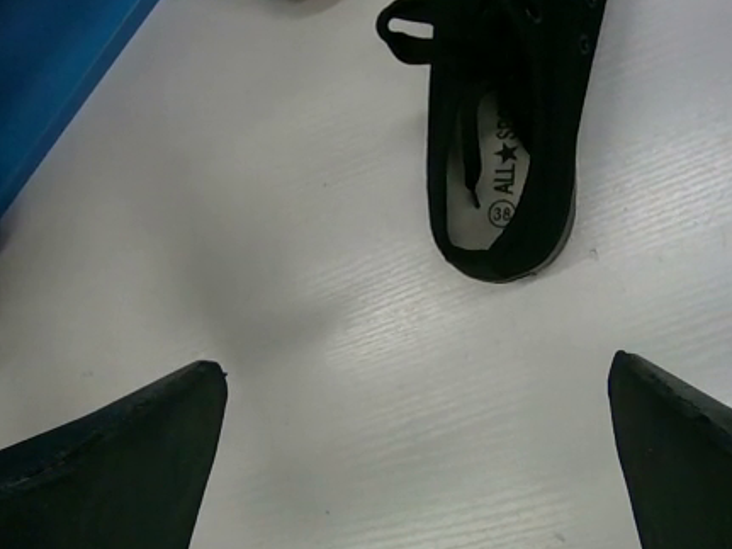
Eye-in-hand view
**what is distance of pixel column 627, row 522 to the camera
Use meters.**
0.299 m

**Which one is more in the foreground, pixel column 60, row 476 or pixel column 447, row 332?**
Pixel column 60, row 476

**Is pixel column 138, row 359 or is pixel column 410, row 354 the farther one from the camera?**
Pixel column 138, row 359

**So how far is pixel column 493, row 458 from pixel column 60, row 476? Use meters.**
0.262 m

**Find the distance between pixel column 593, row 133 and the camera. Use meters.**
0.311 m

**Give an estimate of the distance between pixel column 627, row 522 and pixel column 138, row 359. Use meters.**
0.276 m

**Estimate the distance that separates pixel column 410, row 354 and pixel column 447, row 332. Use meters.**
0.022 m

